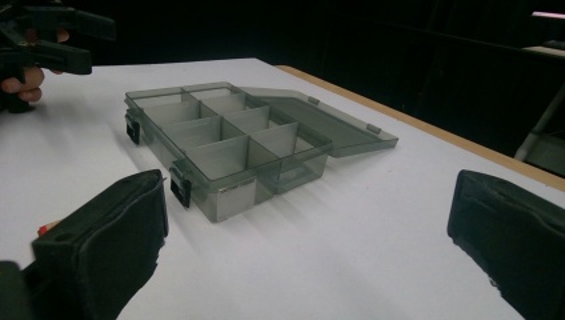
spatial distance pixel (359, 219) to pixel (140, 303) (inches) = 6.8
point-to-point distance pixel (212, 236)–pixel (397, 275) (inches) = 5.3
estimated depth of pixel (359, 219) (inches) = 9.8
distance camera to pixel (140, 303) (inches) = 6.4
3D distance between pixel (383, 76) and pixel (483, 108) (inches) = 20.1
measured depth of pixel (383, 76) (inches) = 60.8
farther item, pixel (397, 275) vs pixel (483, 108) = pixel (483, 108)
